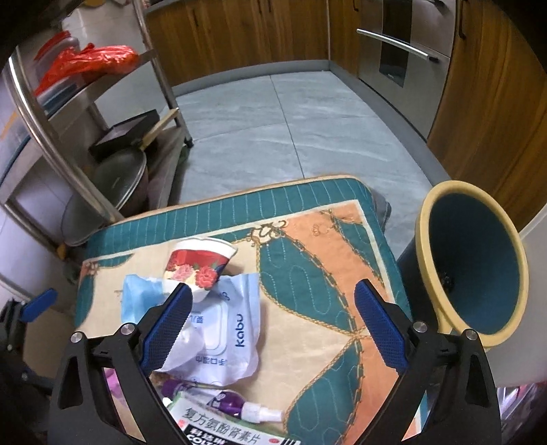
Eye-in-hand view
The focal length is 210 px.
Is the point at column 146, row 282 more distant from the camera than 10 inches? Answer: Nope
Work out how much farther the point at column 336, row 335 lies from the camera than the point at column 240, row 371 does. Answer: The point at column 336, row 335 is farther by 1.6 inches.
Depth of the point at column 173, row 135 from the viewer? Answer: Around 26.4 inches.
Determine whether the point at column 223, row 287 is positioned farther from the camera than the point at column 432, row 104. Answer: Nope
